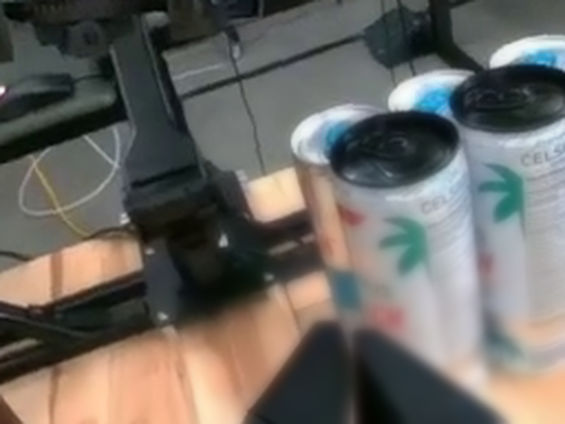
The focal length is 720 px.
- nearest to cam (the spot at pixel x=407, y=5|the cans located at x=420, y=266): cans located at x=420, y=266
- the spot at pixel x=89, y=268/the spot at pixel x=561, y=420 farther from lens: spot at pixel x=89, y=268
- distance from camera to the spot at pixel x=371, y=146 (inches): 11.8
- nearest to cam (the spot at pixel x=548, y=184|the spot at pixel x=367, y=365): spot at pixel x=367, y=365
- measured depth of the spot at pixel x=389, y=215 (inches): 11.2
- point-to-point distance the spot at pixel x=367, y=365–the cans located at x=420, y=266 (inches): 8.4
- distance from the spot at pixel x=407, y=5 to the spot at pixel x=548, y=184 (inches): 113.3
